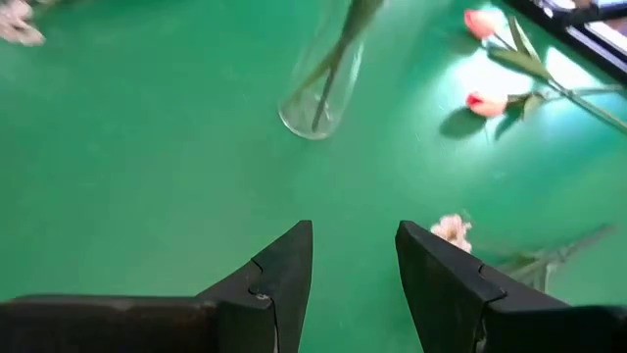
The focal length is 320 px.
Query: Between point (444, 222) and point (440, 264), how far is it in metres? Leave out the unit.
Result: 0.238
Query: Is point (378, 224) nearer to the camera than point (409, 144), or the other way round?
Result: point (378, 224)
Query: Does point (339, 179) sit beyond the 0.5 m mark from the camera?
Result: no
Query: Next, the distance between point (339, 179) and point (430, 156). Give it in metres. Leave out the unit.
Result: 0.111
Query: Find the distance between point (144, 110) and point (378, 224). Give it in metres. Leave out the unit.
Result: 0.216
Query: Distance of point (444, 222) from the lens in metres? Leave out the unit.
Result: 0.291
